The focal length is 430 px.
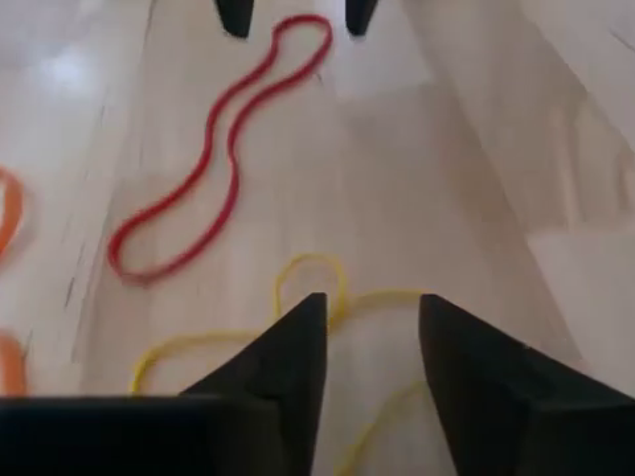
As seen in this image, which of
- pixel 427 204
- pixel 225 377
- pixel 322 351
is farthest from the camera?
pixel 427 204

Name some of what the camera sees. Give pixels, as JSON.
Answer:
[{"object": "long red band", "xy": [221, 146]}]

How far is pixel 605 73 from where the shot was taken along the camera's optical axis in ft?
0.526

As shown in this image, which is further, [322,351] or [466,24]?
[466,24]

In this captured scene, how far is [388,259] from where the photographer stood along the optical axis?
0.132 m

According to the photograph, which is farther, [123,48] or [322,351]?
[123,48]

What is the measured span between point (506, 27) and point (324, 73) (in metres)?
0.083

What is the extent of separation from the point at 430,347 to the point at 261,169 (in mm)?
97

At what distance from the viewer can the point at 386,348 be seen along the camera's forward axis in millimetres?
117

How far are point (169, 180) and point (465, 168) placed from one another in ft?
0.362

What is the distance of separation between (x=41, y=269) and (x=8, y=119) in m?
0.102

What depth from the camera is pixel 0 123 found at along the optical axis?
210mm

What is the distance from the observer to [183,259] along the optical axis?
0.146 m

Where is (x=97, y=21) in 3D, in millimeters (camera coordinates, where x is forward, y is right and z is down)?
(252, -127, -125)

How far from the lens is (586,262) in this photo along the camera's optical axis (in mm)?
120

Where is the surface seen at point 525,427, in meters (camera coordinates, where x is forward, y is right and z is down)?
(0.057, 0.028, 0.026)

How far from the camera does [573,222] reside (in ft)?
0.419

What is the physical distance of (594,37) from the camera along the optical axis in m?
0.173
